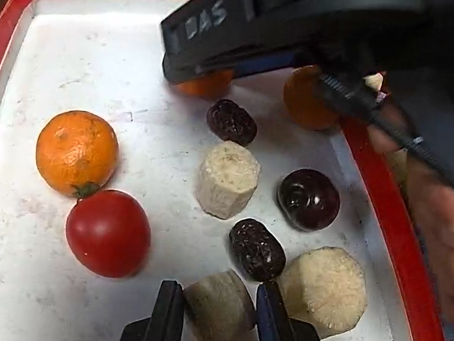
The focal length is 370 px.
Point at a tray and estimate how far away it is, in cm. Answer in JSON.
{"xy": [1, 301], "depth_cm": 12.7}
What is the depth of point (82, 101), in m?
0.18
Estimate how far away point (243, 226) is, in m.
0.15
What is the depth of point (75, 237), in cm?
12.4
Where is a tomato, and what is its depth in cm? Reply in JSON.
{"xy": [106, 228], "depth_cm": 12.5}
